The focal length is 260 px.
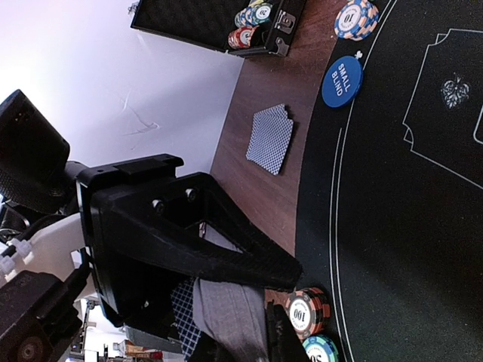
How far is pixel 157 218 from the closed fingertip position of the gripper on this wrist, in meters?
0.053

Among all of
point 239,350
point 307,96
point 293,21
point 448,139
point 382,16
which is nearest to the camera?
point 239,350

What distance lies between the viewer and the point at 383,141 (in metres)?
0.155

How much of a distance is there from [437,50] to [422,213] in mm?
104

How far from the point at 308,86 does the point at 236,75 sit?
31.9 centimetres

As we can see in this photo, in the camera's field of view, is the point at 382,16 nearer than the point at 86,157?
Yes

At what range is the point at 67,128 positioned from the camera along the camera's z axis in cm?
46.8

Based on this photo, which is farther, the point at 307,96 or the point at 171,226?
the point at 307,96

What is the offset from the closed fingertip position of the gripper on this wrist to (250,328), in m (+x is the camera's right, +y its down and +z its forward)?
(0.000, -0.009, -0.023)

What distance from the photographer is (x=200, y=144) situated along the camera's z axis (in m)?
0.575

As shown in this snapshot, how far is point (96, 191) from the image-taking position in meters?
0.102

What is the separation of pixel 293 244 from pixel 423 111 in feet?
0.523

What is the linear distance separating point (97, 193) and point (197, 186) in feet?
0.164

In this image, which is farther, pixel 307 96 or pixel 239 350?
pixel 307 96

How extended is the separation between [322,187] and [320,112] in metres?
0.071

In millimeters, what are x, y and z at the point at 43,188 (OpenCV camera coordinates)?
(-127, 6, 127)

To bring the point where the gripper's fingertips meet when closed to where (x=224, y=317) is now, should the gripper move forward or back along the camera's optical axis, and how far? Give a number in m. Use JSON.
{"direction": "back", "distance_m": 0.019}

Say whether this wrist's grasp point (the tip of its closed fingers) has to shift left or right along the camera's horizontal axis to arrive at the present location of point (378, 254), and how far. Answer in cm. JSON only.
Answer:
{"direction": "right", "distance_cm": 8.2}

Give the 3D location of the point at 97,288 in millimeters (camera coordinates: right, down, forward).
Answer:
(-80, 60, 115)

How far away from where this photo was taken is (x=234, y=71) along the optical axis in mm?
527

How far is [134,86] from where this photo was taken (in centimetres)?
48.6

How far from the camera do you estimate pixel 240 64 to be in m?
0.525

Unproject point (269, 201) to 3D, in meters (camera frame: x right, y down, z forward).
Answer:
(0.027, 0.025, 0.287)

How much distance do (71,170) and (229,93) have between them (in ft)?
1.429

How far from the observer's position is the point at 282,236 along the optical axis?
25.1 cm

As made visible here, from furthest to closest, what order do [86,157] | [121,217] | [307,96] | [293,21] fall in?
[86,157] > [293,21] > [307,96] > [121,217]

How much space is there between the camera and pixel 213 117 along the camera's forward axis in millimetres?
559
